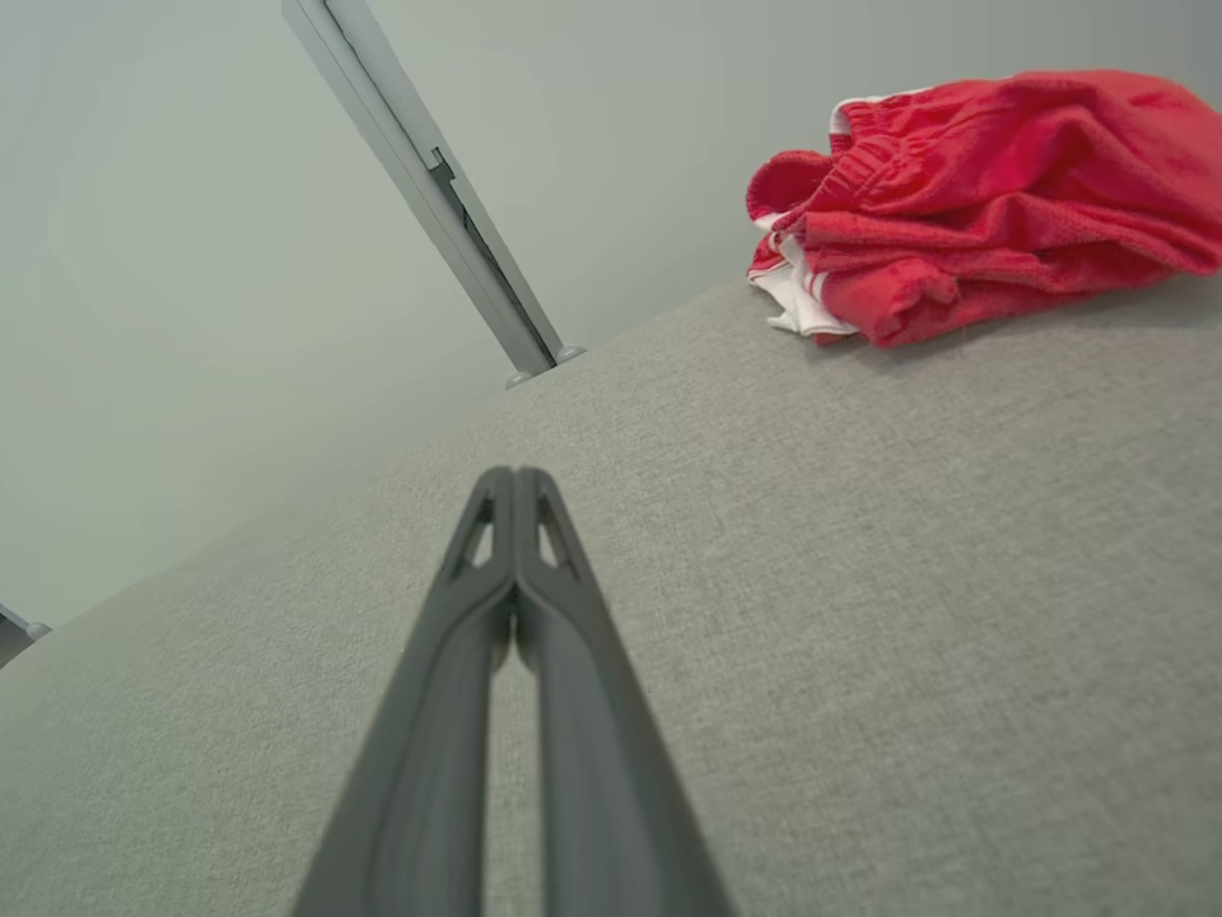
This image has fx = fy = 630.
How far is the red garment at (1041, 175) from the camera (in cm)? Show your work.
True size ≈ 8.1 cm
Endpoints: (1018, 76), (1070, 300)
Size in pixels = √((1070 - 1018)² + (300 - 76)²) = 230 px
Depth = focal length · true size / size in pixels = 630 · 8.1 / 230 = 22.2 cm
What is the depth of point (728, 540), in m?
0.232
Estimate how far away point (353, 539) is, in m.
0.386
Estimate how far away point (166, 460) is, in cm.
84.4
